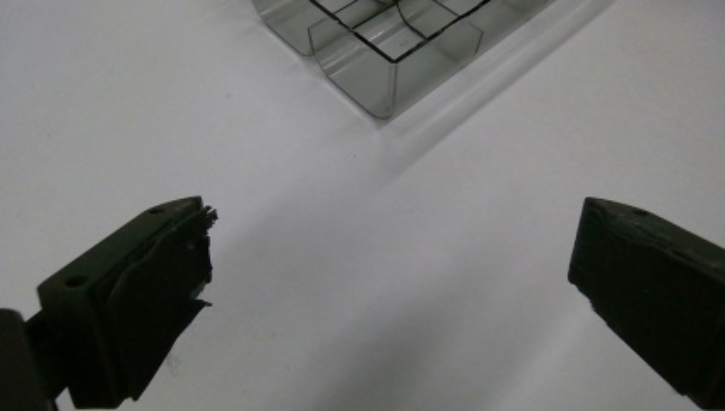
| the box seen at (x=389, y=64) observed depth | 0.148 m |
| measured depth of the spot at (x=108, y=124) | 0.195 m |
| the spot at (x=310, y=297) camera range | 0.153 m |
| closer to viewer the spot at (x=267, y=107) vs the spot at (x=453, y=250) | The spot at (x=453, y=250) |
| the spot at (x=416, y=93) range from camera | 0.193 m |
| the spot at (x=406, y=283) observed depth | 0.155 m |
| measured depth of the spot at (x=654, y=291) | 0.067 m |
